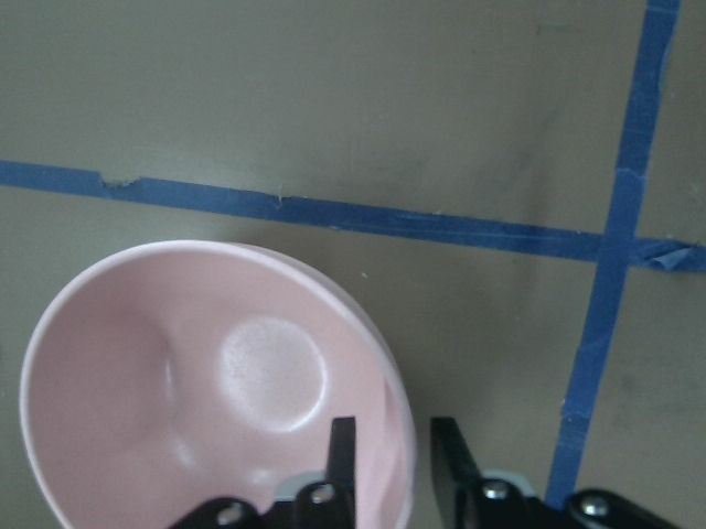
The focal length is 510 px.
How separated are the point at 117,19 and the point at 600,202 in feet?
0.590

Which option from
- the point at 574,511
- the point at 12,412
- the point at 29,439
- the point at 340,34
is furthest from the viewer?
the point at 12,412

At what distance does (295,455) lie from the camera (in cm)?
19.8

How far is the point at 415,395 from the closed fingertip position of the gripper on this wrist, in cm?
3.5

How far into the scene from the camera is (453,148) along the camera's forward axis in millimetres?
174

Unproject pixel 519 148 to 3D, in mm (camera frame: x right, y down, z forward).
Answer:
(55, -39, 171)

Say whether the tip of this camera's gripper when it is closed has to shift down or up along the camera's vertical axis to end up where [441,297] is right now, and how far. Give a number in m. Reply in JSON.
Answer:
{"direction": "up", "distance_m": 0.047}

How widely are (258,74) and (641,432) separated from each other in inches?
7.33

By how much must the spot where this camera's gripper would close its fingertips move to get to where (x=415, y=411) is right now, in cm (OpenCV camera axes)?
(1.1, -0.3, 3.4)

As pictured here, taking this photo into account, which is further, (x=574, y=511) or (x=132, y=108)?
(x=132, y=108)

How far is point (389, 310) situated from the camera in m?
0.188

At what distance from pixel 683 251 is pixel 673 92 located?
0.170ft

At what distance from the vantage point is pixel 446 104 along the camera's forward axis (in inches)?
6.75

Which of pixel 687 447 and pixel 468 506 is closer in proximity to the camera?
pixel 468 506

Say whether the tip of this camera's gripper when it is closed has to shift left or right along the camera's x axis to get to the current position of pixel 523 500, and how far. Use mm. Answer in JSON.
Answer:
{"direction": "right", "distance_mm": 24}

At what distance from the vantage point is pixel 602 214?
0.171 metres

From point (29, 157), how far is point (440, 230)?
0.160m

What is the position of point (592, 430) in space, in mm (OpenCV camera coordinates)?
(86, 60, 185)

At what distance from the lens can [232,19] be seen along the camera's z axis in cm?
17.6

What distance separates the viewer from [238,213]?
7.44 inches

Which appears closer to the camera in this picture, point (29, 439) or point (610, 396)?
point (29, 439)

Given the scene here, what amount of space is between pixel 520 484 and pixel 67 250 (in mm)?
193

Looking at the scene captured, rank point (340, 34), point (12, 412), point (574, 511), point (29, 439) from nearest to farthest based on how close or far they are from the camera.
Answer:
point (574, 511), point (29, 439), point (340, 34), point (12, 412)

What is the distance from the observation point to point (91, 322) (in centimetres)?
15.8

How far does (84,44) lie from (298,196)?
0.314ft

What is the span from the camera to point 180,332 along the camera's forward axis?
19.1 centimetres

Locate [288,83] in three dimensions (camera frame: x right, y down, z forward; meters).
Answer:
(-0.023, -0.064, 0.178)
